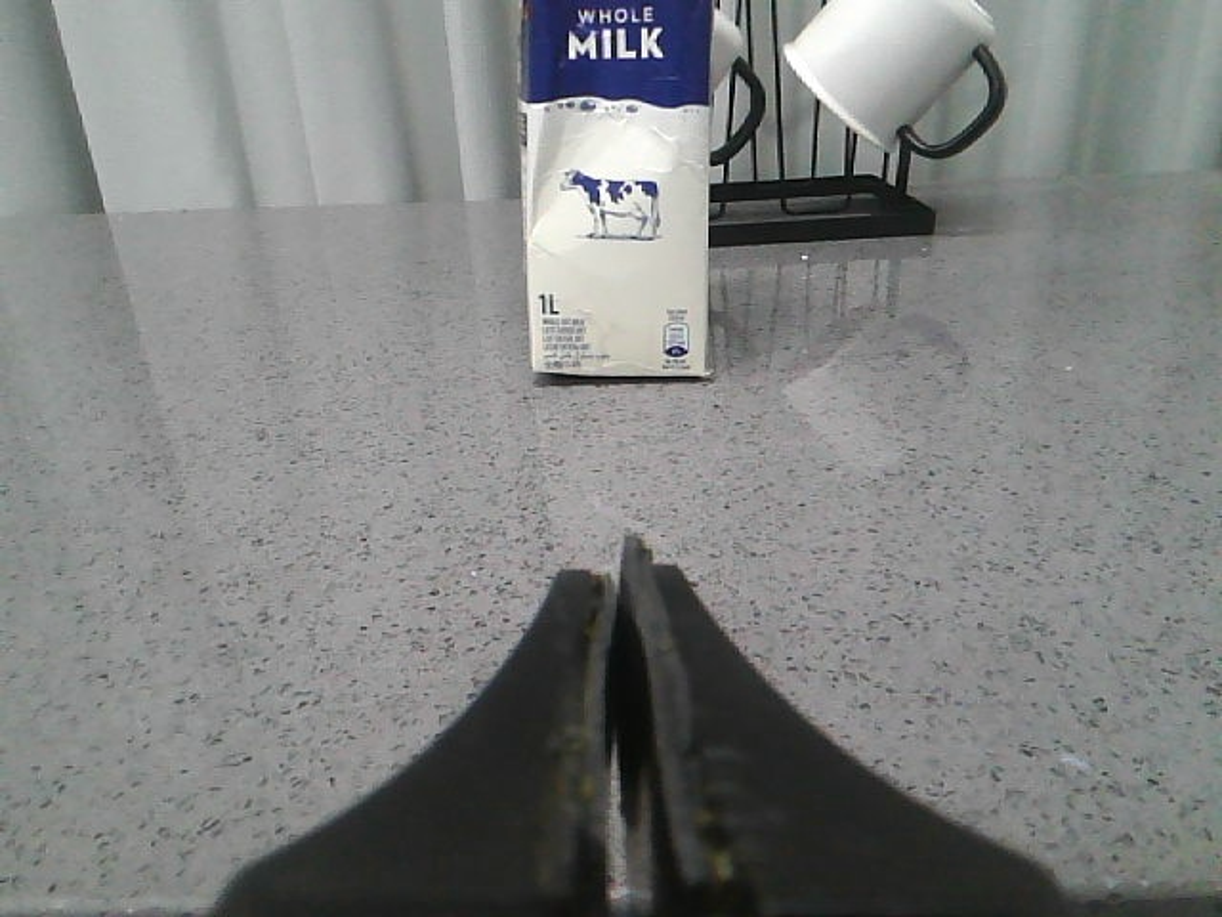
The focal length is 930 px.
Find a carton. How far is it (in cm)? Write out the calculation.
Pixel: (613, 71)
Edge pixels: (523, 186), (706, 188)
Size in the image = √((706 − 523)² + (188 − 186)²) = 183 px
Real size ≈ 7.1 cm
Depth = focal length × real size / size in the image = 930 × 7.1 / 183 = 36.1 cm
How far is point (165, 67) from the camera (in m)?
0.717
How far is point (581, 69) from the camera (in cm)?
34.6
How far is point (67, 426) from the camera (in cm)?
38.2
